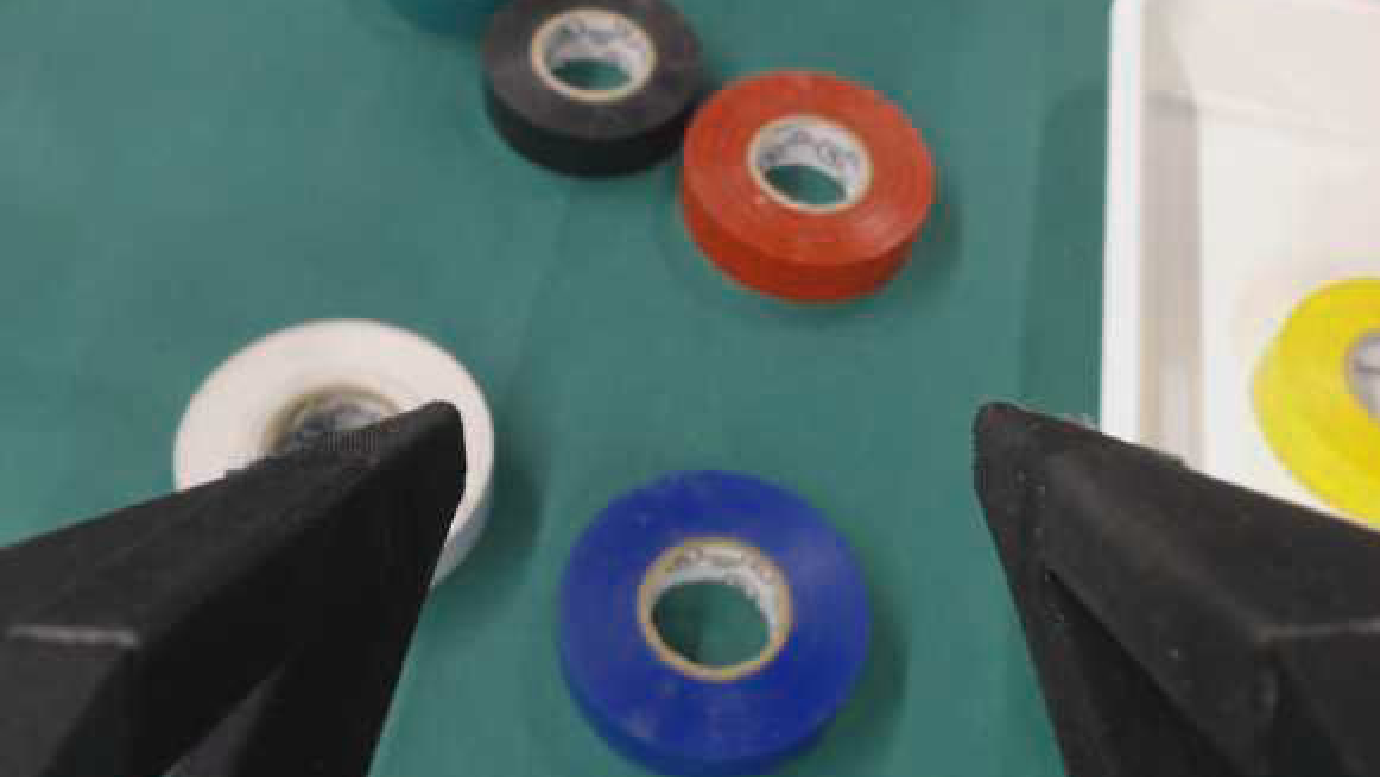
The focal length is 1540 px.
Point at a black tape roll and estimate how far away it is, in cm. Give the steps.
Position in the image: (561, 124)
Endpoints: (485, 76), (701, 76)
Span in pixels = 701 - 485 = 216 px
Physical span ≈ 6.3 cm
Depth = focal length · physical span / span in pixels = 1540 · 6.3 / 216 = 44.9 cm
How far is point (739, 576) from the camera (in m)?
0.38
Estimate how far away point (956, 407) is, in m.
0.42
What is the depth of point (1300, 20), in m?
0.47
